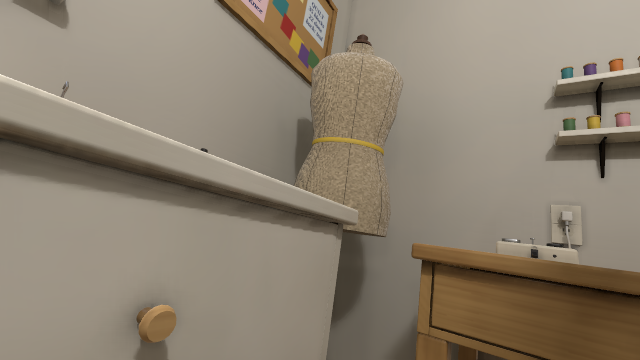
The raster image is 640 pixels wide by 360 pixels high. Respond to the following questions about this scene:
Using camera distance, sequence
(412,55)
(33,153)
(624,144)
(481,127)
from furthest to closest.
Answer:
1. (412,55)
2. (481,127)
3. (624,144)
4. (33,153)

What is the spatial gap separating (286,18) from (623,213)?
4.321 feet

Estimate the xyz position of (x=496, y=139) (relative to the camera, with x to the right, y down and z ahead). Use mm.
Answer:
(656, -150, 1031)

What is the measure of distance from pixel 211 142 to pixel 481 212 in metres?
0.960

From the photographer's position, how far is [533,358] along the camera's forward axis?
393 millimetres

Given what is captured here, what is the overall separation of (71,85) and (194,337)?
644mm

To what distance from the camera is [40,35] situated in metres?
0.556

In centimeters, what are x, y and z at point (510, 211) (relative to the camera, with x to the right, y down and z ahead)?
(65.2, 10.8, 95.1)

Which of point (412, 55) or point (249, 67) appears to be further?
point (412, 55)

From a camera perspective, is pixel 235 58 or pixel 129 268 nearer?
pixel 129 268

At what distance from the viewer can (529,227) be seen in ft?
2.989

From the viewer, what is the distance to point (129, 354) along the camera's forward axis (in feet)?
0.684

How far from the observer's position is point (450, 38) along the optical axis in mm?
1235

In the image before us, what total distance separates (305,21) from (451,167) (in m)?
0.901

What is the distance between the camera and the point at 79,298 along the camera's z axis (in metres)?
0.184

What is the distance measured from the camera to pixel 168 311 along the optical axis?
20.6 cm

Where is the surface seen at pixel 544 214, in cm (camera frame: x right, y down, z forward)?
(72.7, 11.2, 89.8)

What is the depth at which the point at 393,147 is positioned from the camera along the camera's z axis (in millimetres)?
1252

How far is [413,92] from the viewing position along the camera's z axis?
4.157 feet

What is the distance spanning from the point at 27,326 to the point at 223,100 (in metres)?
0.836

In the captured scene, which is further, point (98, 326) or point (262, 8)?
point (262, 8)

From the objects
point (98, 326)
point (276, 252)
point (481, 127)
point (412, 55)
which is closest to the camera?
point (98, 326)

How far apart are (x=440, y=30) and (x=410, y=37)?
13.7 centimetres
